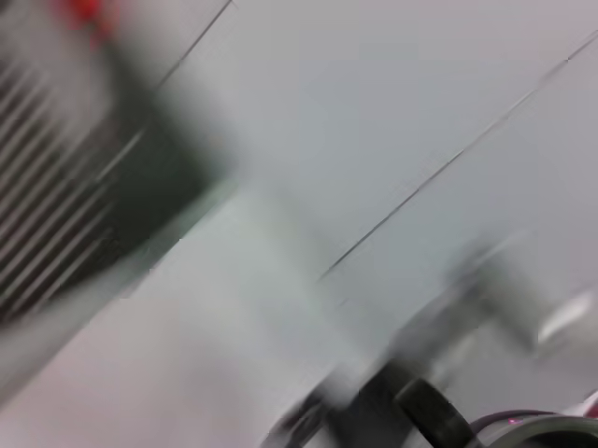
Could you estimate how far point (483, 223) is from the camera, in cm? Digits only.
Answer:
85.4
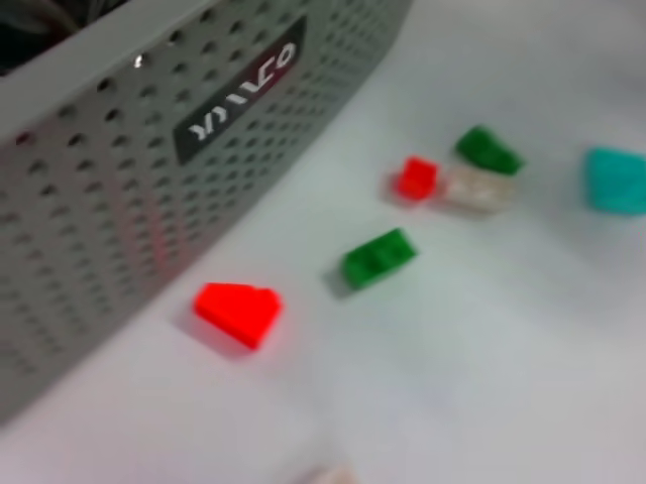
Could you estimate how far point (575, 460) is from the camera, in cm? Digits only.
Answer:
25.9
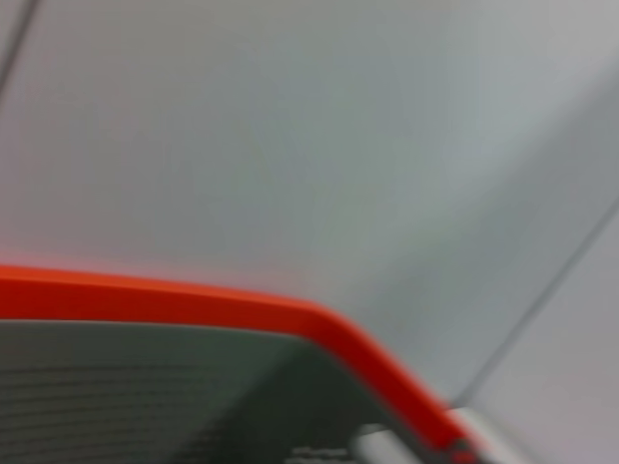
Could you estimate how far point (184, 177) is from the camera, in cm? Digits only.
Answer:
29.7
